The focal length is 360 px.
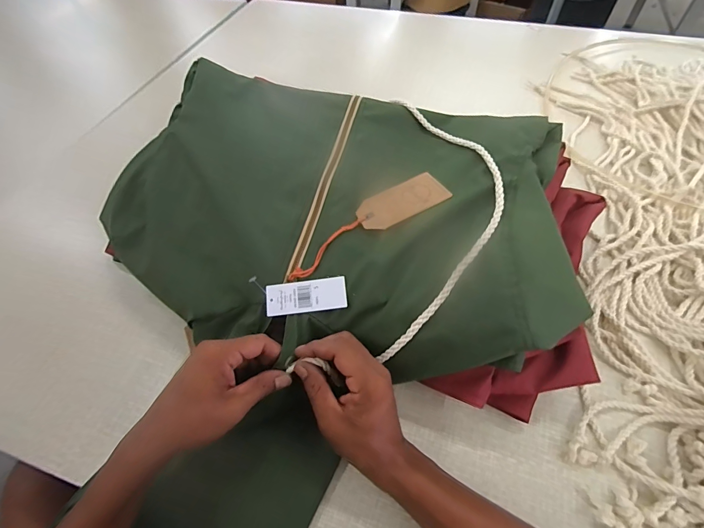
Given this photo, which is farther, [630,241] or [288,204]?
[630,241]

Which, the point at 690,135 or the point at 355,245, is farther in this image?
the point at 690,135

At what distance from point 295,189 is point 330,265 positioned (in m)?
0.11

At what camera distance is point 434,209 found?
0.39m

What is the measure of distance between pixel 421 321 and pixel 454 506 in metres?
0.15

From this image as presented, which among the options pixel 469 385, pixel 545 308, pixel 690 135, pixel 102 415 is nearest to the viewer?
pixel 545 308

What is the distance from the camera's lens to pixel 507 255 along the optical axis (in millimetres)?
334

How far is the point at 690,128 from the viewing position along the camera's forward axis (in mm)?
626

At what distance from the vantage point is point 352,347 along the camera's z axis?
0.33 meters

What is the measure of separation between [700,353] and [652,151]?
0.37 m

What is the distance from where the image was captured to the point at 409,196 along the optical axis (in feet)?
1.35

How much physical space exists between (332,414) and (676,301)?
17.82 inches

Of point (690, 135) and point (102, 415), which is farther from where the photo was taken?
point (690, 135)

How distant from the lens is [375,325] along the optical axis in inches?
14.13

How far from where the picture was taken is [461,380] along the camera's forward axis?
0.35m

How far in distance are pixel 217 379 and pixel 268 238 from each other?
0.16m

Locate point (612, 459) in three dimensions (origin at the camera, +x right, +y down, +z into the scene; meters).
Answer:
(0.252, 0.190, 0.352)

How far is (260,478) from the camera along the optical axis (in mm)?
345

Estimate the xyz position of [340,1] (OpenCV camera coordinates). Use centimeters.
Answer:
(-7.0, -154.2, 214.0)

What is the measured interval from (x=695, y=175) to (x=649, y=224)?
0.14 metres

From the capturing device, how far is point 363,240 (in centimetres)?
39.0

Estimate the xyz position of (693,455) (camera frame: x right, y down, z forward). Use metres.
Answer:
(0.319, 0.179, 0.340)

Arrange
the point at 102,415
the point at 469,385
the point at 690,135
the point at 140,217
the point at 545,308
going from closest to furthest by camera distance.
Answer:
the point at 545,308
the point at 469,385
the point at 102,415
the point at 140,217
the point at 690,135
